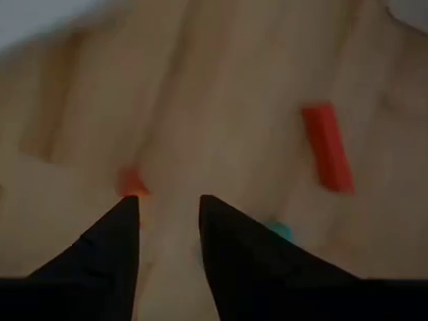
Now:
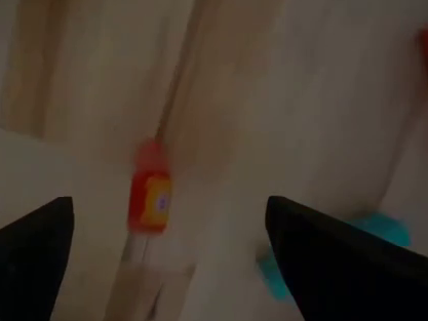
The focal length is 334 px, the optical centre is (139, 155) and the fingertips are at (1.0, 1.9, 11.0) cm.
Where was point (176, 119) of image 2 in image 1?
[149, 152]
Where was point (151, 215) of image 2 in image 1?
[140, 220]
